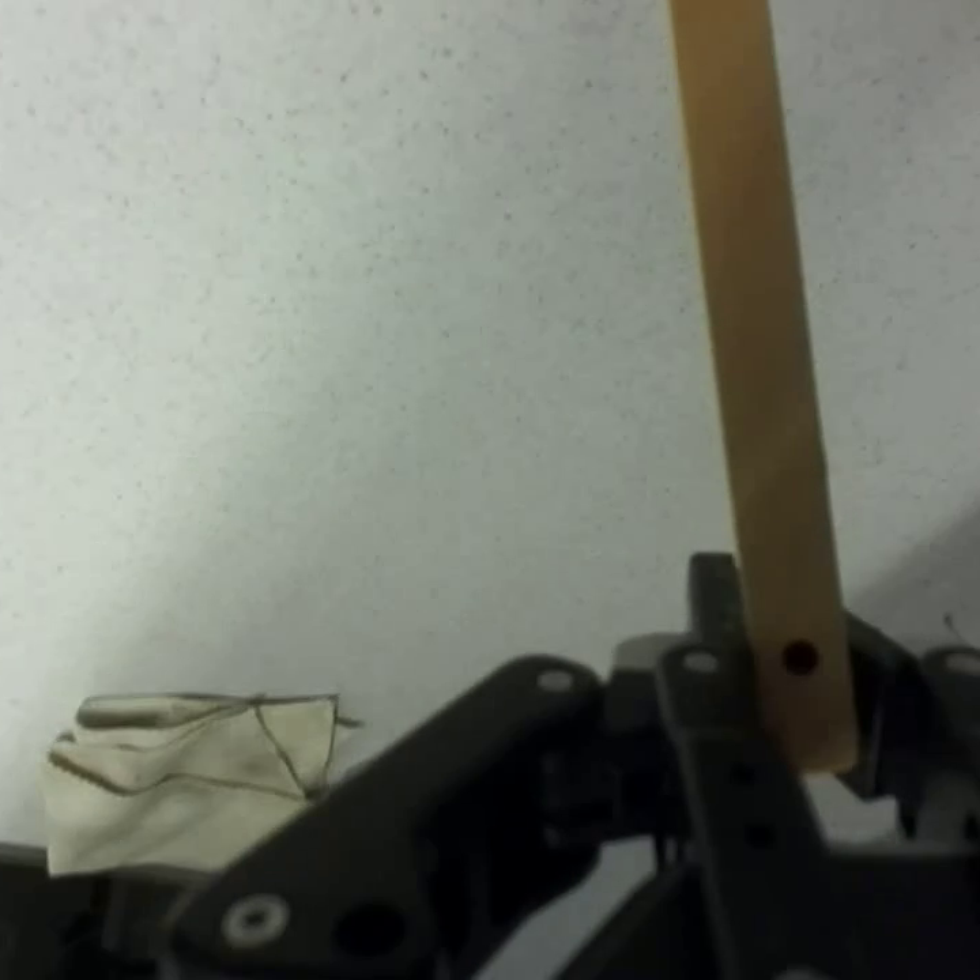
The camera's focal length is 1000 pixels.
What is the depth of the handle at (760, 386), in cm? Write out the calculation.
True size: about 1.2 cm
Edge pixels: (716, 392), (816, 379)
Size in the image = sqrt((816 - 716)^2 + (392 - 379)^2) = 101 px
Distance = focal length * true size / size in the image = 1000 * 1.2 / 101 = 11.9 cm
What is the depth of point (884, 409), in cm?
44.2
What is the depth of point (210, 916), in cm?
8.6
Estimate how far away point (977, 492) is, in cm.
48.6
